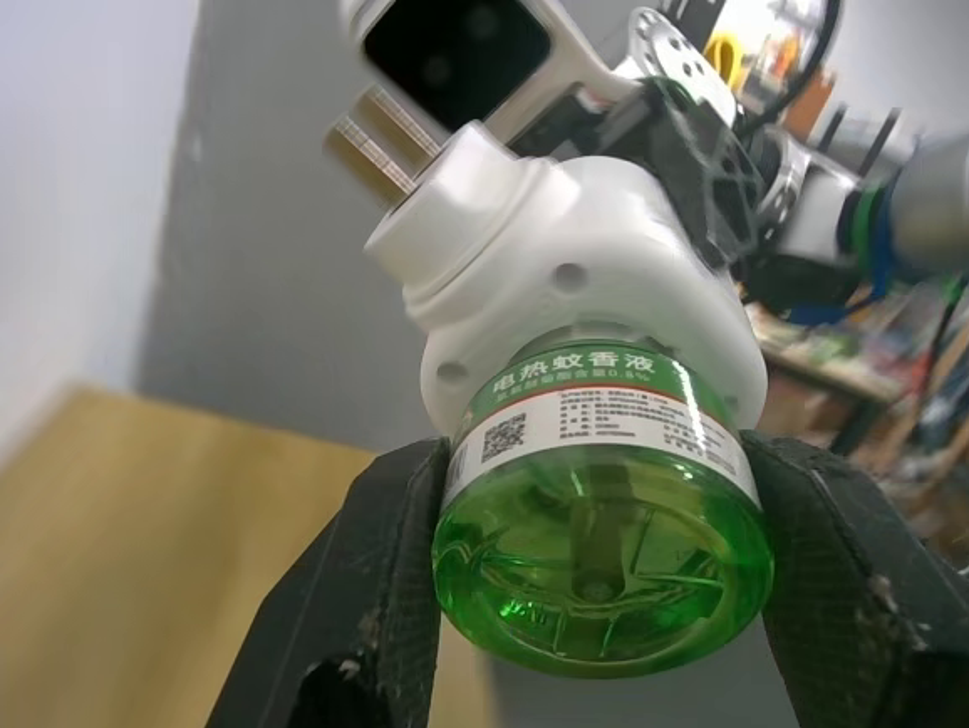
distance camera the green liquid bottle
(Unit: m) 0.077 meters
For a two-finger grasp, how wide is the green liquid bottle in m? 0.037 meters
